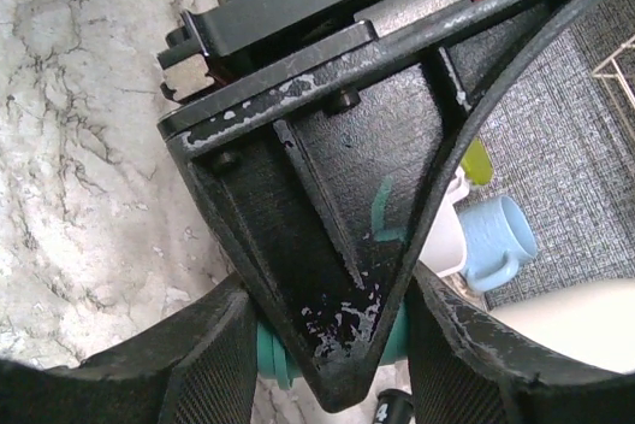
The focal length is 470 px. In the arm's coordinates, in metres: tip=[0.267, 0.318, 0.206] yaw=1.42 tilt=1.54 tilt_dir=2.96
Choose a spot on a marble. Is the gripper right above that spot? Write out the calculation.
Marble: at (84, 242)
Going straight down, the gripper lands at: (87, 403)
Offset right in the picture ≈ -0.033 m
Offset up in the picture ≈ 0.089 m
Picture right, in the arm's axes = (cos(yaw), sin(yaw)) = (cos(1.42), sin(1.42)) = (0.150, 0.989)
Picture up, in the arm's axes = (-sin(yaw), cos(yaw)) = (-0.989, 0.150)
Move = offset right × picture right + offset up × picture up = -0.033 × (0.150, 0.989) + 0.089 × (-0.989, 0.150) = (-0.093, -0.019) m
Goal = tip + move = (0.267, 0.318) + (-0.093, -0.019) = (0.174, 0.299) m
Length of the move = √((-0.093)² + (-0.019)²) = 0.095 m
Lined up (within 0.02 m)? 0.095 ≥ 0.02, so no
